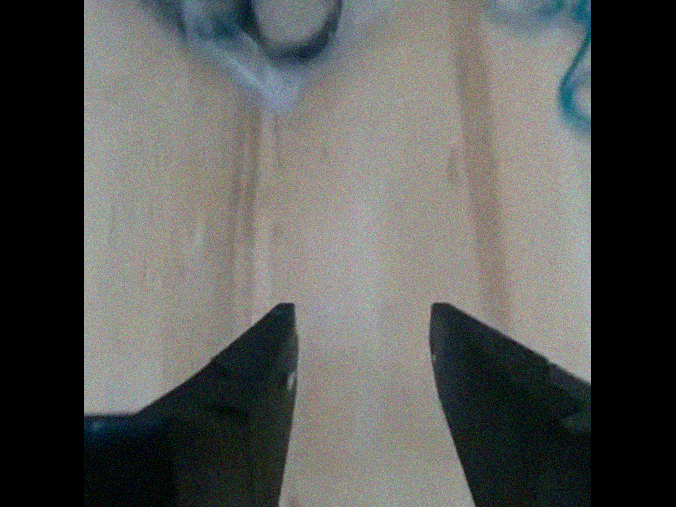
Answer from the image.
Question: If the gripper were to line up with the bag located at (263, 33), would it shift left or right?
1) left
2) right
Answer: 1) left

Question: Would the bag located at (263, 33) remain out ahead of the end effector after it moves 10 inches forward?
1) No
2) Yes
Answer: 1) No

